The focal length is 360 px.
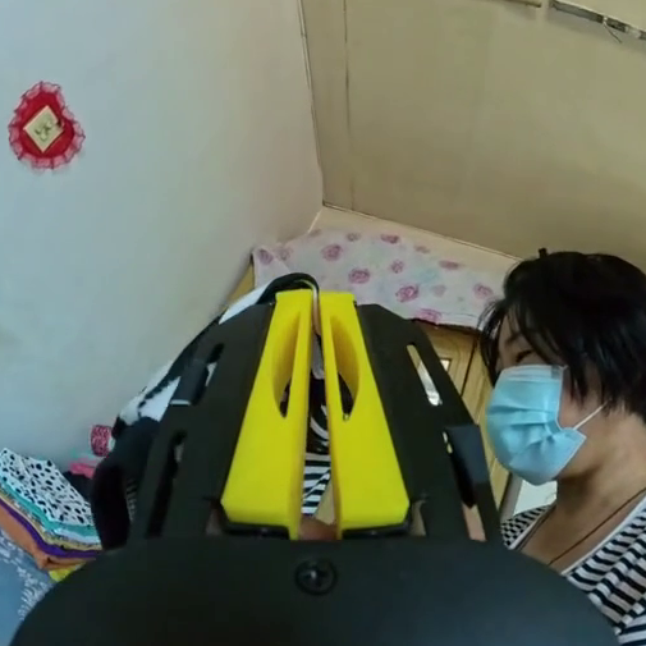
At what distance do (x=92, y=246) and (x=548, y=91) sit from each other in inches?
140.32

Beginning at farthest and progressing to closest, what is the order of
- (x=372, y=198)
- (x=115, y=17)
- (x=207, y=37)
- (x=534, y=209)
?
1. (x=372, y=198)
2. (x=534, y=209)
3. (x=207, y=37)
4. (x=115, y=17)

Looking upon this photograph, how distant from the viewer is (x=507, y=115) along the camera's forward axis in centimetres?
259.2

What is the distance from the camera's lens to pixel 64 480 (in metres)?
1.63

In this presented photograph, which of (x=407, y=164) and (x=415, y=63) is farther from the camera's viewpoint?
(x=407, y=164)

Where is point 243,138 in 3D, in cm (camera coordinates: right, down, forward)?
(-66.8, -155.4, 275.8)

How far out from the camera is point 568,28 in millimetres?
1706

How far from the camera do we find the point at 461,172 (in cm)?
331.5

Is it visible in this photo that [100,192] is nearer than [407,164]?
Yes

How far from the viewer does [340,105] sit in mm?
3223

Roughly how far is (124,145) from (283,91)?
1.79m

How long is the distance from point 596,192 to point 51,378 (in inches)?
185.97

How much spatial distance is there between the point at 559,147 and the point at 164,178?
330.4 cm

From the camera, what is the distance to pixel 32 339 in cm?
167.7

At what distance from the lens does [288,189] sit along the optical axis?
3797 mm

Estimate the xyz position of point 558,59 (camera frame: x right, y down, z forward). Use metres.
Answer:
(1.839, -1.993, 1.956)

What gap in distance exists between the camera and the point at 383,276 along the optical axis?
3.40 meters

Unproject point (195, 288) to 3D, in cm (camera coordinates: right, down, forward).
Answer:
(-112.3, -29.9, 303.1)

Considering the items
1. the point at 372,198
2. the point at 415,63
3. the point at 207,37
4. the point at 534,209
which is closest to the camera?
the point at 207,37

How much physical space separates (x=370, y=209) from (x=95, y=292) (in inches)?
130.25

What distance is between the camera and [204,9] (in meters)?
1.75

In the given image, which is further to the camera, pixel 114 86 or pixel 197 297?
pixel 197 297

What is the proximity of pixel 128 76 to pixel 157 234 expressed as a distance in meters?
1.12
